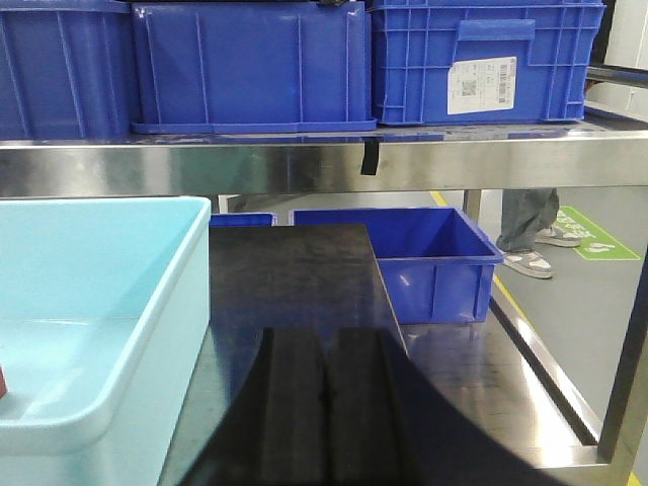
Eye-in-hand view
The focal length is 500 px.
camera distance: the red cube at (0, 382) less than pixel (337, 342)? no
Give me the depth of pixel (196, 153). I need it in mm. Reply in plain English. The depth of pixel (196, 153) is 561 mm.
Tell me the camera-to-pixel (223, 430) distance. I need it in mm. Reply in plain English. The range from the camera to pixel (223, 430) is 82 mm.
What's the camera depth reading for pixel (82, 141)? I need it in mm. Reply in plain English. From where the picture was taken, pixel (82, 141) is about 611 mm away.
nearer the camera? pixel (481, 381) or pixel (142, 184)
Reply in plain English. In the depth comparison of pixel (481, 381) and pixel (142, 184), the closer one is pixel (142, 184).
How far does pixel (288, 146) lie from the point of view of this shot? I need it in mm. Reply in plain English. From the viewpoint of this photo, pixel (288, 146) is 563 mm away.
